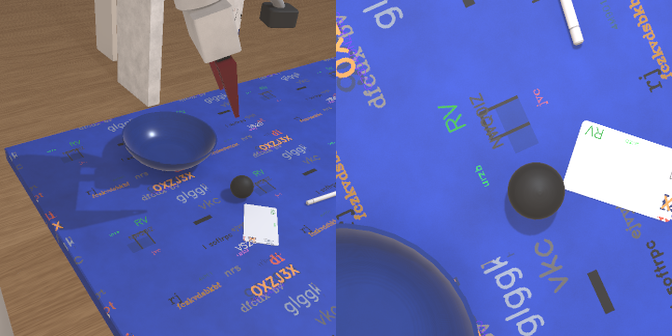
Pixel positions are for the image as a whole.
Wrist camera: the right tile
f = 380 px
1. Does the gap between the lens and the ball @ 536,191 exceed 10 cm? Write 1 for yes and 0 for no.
1
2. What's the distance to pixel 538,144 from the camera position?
28.6 cm
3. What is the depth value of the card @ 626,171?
28.8 cm
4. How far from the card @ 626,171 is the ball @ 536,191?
8.3 cm
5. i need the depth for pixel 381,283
27.7 cm
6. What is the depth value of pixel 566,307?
28.7 cm
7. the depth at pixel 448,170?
28.3 cm
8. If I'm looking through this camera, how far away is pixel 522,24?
28.4 cm
